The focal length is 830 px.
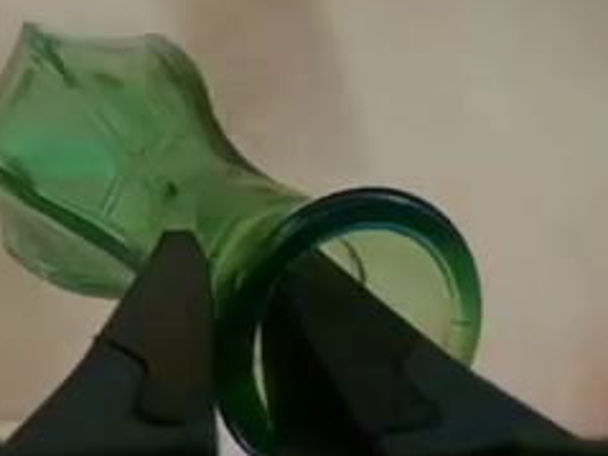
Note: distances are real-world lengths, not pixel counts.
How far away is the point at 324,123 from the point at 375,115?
1.6cm

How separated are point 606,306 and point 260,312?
0.23 m

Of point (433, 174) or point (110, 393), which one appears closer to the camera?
point (110, 393)

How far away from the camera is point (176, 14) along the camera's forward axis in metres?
0.23

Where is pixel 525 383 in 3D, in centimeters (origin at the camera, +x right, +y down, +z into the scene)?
(6.8, 4.8, 28.8)

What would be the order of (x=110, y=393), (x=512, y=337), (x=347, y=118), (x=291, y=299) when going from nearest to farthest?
(x=110, y=393)
(x=291, y=299)
(x=347, y=118)
(x=512, y=337)

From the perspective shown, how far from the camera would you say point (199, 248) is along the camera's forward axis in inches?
3.97

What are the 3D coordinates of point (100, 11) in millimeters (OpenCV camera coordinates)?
(-58, -62, 228)

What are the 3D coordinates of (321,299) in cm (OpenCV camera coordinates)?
(0.1, 0.7, 8.8)

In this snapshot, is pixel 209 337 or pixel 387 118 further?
pixel 387 118

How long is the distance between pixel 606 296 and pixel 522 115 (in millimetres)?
66

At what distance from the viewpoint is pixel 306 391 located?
76mm

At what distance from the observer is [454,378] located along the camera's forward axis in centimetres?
7.4

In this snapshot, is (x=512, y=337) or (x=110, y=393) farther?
(x=512, y=337)

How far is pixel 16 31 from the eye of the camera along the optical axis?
0.22 meters

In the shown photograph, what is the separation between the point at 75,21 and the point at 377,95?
0.09 m

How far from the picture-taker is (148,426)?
0.06 m

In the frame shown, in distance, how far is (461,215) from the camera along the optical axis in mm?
272

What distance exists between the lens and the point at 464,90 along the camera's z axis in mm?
267

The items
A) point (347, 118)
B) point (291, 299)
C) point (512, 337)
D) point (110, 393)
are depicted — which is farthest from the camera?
point (512, 337)

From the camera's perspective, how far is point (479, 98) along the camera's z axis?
269 millimetres

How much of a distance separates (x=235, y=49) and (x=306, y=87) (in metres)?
0.03

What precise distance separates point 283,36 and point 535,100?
8.4cm
